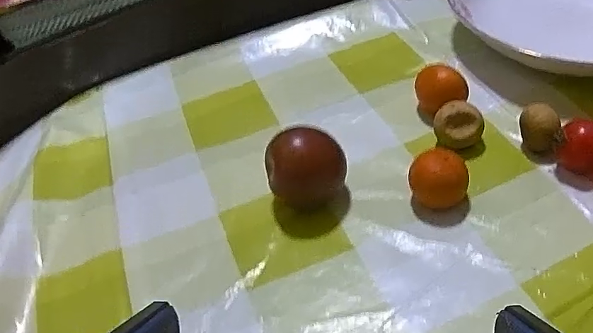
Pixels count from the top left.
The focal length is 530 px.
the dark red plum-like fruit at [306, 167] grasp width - 4.0 centimeters.
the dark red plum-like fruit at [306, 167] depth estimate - 25.5 centimeters.
